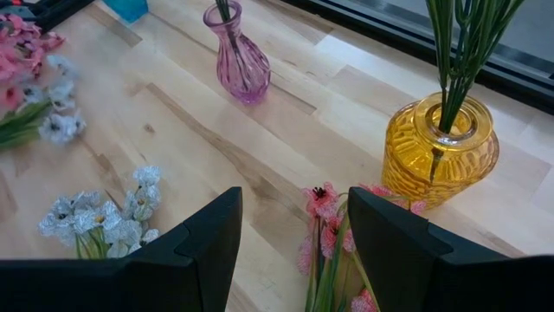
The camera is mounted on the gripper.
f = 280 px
### Hand frame: the pink vase located at (243, 64)'s up/down offset from the tool axis? Give it in cm. Reply in plain English.
Offset is 3.9 cm up.

### lateral offset of the pink vase located at (243, 64) from the gripper fingers? Give it in cm. Reply in plain English.
Estimate: 4.4 cm left.

### side-to-side offset of the yellow vase located at (437, 161) from fingertips
Give it in cm. Reply in plain English.
That's 9.4 cm right.

### would 18 cm of forward travel leave the gripper short of the yellow vase located at (437, 161)
no

